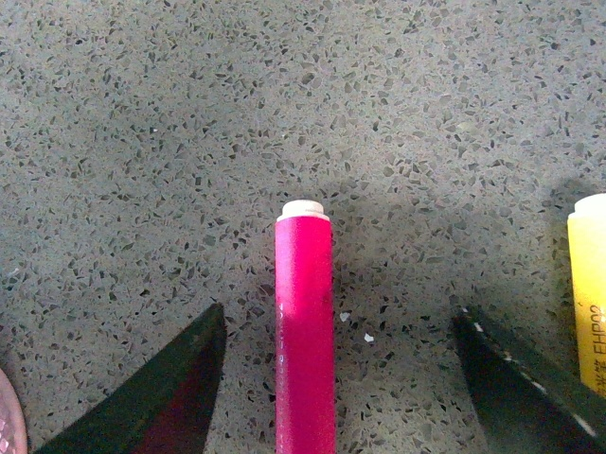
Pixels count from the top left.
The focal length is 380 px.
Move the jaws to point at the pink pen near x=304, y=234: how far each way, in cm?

0.8 left and 2.0 up

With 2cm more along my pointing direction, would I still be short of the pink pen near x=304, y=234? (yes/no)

No

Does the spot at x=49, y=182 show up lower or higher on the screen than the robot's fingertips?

Higher

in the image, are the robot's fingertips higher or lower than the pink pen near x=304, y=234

Lower

